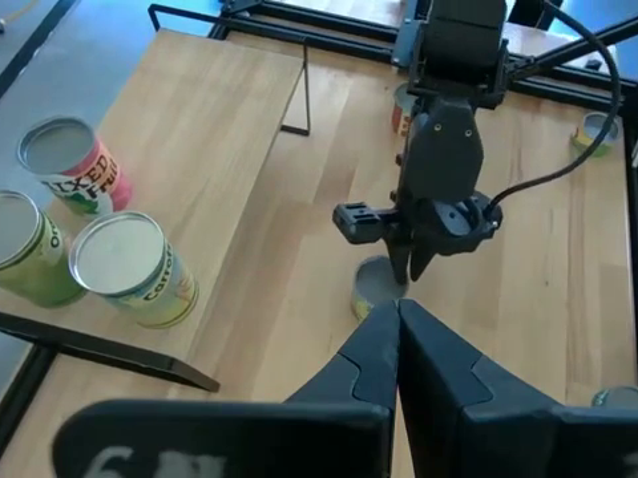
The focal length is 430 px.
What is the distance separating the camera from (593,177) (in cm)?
65.3

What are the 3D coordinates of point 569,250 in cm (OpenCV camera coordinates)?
(36.5, 1.6, 59.6)

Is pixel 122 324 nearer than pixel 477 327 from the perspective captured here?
Yes

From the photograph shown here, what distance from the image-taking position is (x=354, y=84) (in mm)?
737

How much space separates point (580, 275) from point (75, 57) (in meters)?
2.063

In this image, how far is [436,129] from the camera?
12.41 inches

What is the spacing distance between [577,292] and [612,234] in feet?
0.397

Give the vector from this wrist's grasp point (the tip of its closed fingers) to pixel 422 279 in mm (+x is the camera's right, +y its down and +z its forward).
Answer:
(122, 35, 470)

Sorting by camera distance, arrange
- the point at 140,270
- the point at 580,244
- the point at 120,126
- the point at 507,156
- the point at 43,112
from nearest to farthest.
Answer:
the point at 140,270 → the point at 120,126 → the point at 580,244 → the point at 507,156 → the point at 43,112

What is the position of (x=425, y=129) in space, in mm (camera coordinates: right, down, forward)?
(80, -82, 318)

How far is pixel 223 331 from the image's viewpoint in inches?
21.66

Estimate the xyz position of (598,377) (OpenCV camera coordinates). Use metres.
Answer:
(0.358, 0.178, 0.517)

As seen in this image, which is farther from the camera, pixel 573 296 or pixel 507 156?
pixel 507 156

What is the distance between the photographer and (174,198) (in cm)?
46.4

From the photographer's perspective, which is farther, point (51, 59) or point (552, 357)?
point (51, 59)

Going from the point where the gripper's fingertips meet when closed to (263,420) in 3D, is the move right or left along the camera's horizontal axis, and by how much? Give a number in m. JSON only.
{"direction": "left", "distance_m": 0.023}

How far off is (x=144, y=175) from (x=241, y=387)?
0.266 meters

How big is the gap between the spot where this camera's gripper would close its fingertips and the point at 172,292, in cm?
29.6

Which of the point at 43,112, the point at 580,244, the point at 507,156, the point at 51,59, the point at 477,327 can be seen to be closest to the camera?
the point at 477,327

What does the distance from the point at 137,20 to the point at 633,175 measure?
206.2cm

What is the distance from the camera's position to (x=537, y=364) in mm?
526

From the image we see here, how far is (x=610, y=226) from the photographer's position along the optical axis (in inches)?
24.17

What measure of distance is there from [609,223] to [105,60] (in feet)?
6.447

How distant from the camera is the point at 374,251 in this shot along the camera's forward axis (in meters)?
0.598

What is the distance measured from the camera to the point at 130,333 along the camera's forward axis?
0.401 m

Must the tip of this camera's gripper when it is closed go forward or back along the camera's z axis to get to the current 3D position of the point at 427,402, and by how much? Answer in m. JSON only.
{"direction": "back", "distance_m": 0.034}

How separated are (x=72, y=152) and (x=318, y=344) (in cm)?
33.5
